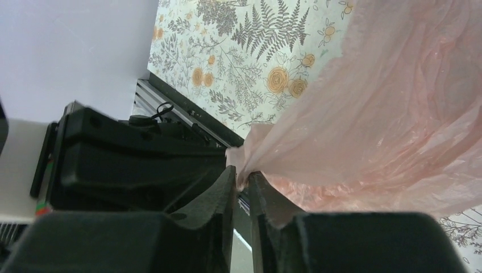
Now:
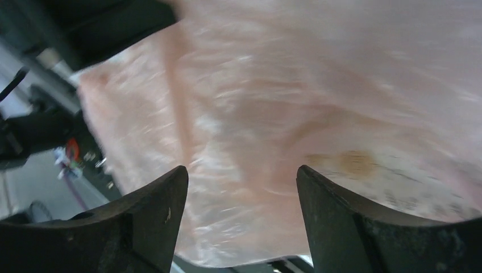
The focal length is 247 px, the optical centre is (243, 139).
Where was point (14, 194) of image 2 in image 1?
hidden
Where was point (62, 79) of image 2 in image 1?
[187, 102]
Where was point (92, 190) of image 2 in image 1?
hidden
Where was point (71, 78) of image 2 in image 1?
[194, 100]
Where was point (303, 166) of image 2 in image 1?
on the gripper
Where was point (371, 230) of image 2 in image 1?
on the gripper
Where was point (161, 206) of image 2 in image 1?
on the gripper
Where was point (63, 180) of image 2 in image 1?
hidden
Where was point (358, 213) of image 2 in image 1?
on the gripper
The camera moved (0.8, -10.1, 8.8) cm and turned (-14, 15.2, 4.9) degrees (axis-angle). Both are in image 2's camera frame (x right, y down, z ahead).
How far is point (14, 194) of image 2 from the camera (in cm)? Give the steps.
Same point in image 1: hidden, so can't triangulate
Depth by eye ≈ 66.5 cm
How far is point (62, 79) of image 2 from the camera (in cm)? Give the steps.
Same point in image 1: (187, 102)
Lens distortion: small
Corrected for the turn = (187, 102) rotated by (14, -15.2, -4.9) degrees = (98, 37)
Shift in y = 37 − 79 = -42 px
Pixels from centre = 37 − 139 = -102 px
Depth = (focal length × move down − pixels from centre × move ahead) ÷ shift = (247 × (-10.1) − (-102) × 8.8) ÷ (-42) = (-2494.7 − (-897.6)) ÷ (-42) = -1597.1 ÷ (-42) = 38.0 cm
